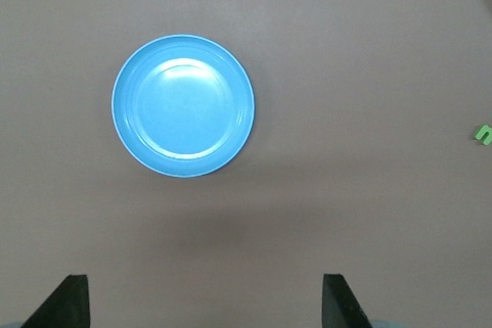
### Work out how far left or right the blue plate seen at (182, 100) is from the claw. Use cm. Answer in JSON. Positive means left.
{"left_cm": 6.1}

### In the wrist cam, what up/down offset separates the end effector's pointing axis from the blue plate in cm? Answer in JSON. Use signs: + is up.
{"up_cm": 7.3}

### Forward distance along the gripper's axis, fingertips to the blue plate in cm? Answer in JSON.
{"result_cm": 40.4}

